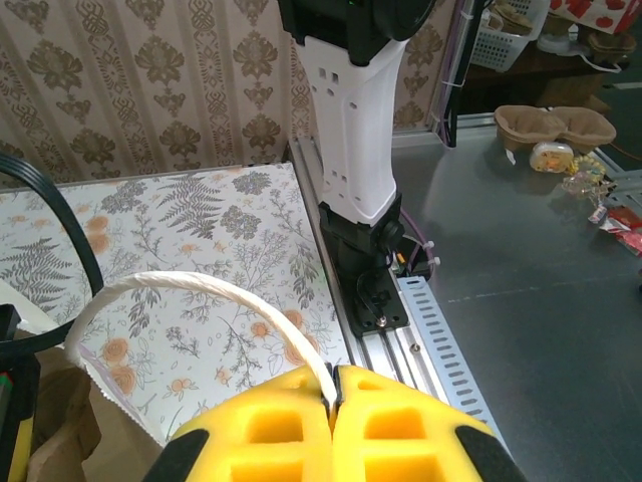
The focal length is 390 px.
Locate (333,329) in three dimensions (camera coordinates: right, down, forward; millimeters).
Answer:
(11, 106, 473)

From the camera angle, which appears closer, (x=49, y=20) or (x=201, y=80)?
(x=49, y=20)

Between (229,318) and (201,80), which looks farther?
(201,80)

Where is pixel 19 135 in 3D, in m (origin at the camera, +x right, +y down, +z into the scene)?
(-0.480, -0.168, 0.609)

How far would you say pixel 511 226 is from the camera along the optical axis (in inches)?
24.00

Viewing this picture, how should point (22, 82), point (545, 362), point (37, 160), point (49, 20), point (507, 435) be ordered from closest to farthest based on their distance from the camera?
point (507, 435) < point (545, 362) < point (49, 20) < point (22, 82) < point (37, 160)

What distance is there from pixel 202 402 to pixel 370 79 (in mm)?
353

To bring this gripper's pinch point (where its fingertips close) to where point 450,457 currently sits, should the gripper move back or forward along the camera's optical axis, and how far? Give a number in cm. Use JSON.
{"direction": "back", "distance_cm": 3.7}

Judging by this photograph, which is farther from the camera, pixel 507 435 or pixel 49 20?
pixel 49 20

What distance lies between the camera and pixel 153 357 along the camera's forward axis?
439 millimetres

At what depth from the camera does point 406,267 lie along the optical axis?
54.2 cm

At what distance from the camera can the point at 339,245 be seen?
1.613 ft

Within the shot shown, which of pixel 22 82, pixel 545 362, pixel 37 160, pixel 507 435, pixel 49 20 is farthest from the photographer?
pixel 37 160

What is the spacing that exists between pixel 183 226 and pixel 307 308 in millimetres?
230

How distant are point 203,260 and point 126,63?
0.313 meters

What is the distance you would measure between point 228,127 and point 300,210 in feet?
0.697

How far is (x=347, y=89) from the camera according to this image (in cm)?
26.7

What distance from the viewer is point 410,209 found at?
62.3 centimetres

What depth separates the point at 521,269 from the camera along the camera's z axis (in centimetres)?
55.2

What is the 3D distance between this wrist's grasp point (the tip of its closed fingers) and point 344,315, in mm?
397

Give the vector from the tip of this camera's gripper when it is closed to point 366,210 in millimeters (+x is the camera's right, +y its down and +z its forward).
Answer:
(39, -64, 285)

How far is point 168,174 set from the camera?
646mm

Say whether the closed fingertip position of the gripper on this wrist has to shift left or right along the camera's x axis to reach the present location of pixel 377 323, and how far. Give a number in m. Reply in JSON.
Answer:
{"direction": "right", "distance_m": 0.062}

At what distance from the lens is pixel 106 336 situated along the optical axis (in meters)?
0.453

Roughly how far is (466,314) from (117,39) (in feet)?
1.980

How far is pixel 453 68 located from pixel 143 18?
48.2cm

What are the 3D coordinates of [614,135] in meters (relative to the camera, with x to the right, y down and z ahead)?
(0.513, -0.188, 0.683)
